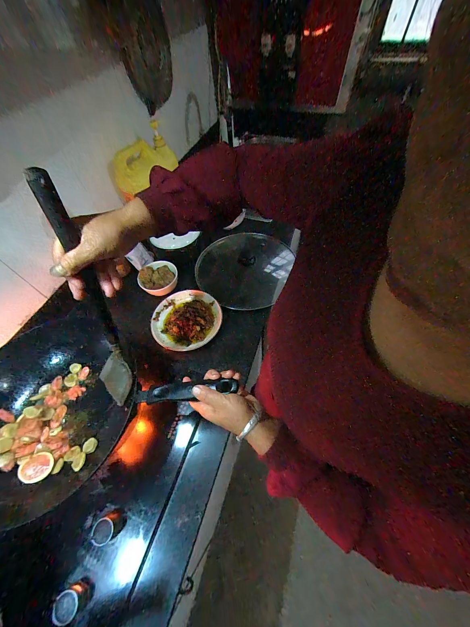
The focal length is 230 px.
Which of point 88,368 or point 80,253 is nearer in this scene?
point 80,253

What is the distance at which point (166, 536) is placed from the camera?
428 millimetres

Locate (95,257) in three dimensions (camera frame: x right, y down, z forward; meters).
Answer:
(-0.172, -0.069, 0.283)

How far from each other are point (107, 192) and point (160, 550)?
0.978 meters

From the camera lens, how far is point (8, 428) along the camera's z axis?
0.428 metres

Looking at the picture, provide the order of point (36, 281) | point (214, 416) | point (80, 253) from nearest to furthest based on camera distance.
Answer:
point (80, 253), point (214, 416), point (36, 281)

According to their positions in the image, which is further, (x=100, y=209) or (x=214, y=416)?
(x=100, y=209)

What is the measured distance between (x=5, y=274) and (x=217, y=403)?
595 mm

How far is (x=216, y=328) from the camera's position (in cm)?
62.9

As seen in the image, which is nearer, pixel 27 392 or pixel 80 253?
pixel 80 253

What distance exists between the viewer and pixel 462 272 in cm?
27.2

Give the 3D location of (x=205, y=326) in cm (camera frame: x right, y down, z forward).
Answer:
(-8.1, 3.5, 63.6)

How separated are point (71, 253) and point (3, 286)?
0.444 meters

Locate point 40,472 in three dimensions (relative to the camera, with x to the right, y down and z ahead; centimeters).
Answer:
(-33.4, 27.2, 39.4)

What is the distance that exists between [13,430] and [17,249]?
0.395 metres

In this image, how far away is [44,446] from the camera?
42.3 cm

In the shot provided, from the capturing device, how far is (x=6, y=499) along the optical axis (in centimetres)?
39.1

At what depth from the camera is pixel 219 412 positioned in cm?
33.0

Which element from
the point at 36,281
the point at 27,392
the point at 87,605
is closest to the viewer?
the point at 87,605

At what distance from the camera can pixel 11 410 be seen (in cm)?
45.7

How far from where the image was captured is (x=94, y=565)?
403 mm

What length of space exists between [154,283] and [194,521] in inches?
22.76

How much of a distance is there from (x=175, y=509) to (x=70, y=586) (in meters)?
0.182
